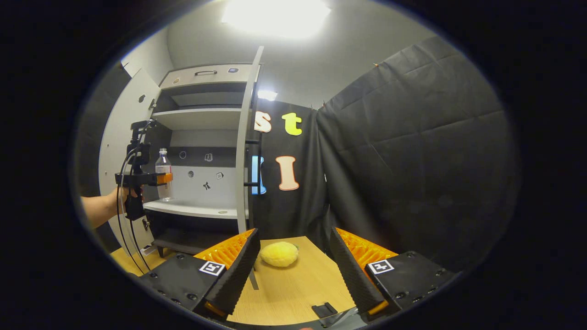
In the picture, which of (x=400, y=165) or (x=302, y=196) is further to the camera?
(x=302, y=196)

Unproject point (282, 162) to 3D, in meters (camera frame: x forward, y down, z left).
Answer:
(1.163, -0.057, 0.096)

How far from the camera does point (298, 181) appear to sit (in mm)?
1178

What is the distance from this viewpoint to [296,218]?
111.6 centimetres

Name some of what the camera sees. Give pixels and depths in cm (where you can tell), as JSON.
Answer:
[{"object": "black cloth wall", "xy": [412, 161], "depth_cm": 49.1}, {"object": "wooden table", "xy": [293, 288]}, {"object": "yellow fuzzy coaster", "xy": [279, 253], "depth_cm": 57.2}]

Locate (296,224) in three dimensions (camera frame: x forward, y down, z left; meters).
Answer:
(1.103, 0.516, -0.017)

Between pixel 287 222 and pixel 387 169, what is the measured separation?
837 millimetres

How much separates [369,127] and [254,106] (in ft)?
2.117

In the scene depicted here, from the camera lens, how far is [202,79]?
0.428 m

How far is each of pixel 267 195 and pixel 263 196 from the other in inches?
1.32

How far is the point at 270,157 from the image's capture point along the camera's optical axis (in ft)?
3.722

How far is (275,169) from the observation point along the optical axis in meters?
1.127

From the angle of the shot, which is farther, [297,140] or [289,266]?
[297,140]

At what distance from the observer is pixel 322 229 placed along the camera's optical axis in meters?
1.102

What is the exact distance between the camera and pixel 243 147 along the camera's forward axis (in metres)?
0.253

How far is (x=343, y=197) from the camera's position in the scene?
95.2 cm

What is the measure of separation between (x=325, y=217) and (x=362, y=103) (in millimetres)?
1008

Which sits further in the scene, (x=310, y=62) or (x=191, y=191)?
(x=310, y=62)
